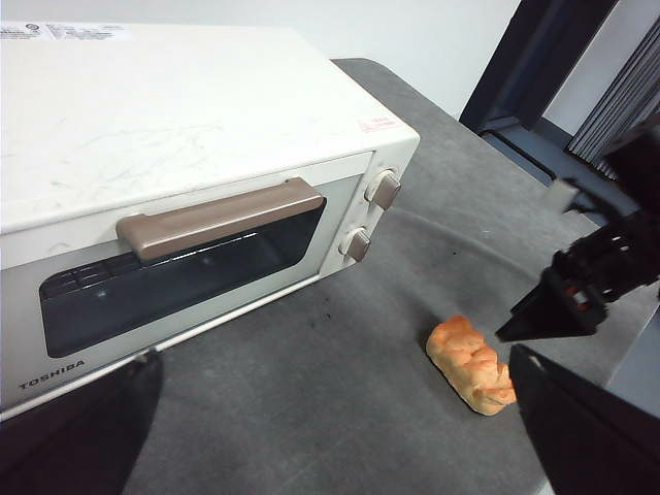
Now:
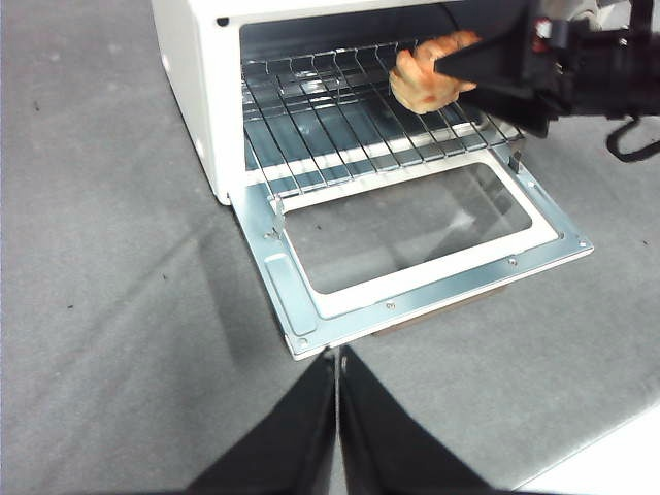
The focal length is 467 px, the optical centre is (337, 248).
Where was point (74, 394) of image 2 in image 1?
out of view
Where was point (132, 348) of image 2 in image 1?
out of view
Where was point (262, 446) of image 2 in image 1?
on the gripper
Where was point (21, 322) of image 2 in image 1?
out of view
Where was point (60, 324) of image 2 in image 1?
out of view
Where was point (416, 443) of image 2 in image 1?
on the gripper
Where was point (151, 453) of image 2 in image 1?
out of view
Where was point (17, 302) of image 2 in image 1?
out of view
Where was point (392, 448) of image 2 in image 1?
on the gripper
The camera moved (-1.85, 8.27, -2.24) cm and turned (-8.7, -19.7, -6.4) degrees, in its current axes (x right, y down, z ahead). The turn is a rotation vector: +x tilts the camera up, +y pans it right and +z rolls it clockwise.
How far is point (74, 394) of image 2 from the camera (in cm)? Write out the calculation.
Match in image 1: out of view, so can't triangulate
Estimated depth ≈ 33.0 cm
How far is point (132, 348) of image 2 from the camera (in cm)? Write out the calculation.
Match in image 1: out of view, so can't triangulate
Estimated depth ≈ 35.3 cm
